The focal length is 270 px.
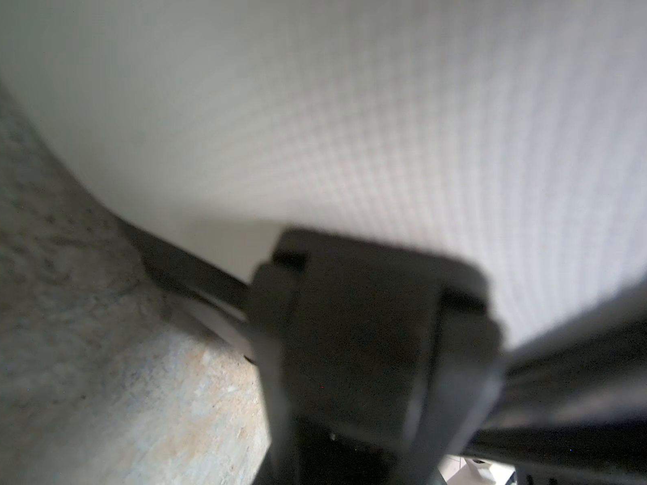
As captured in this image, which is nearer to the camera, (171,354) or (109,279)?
(109,279)

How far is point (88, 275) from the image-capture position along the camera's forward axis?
0.209ft

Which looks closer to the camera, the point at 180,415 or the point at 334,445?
the point at 334,445

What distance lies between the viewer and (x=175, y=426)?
99 mm

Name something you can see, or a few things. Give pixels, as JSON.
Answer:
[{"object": "black handle", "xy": [369, 319]}, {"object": "white shell", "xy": [328, 125]}]

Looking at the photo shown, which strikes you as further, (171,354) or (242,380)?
(242,380)

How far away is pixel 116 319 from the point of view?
0.235 ft

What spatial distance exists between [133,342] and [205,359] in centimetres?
3.8

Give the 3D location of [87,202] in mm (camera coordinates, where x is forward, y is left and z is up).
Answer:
(62, 53, 8)

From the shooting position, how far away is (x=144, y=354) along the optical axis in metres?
0.081

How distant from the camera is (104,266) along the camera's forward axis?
67 millimetres

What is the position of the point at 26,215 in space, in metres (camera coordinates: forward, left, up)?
(0.052, 0.056, 0.005)

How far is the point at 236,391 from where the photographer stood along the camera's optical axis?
139mm

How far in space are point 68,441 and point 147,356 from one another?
2.4 cm

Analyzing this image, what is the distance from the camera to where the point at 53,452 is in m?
0.061

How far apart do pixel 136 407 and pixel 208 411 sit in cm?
4.3

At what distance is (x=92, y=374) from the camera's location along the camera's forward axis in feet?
0.222
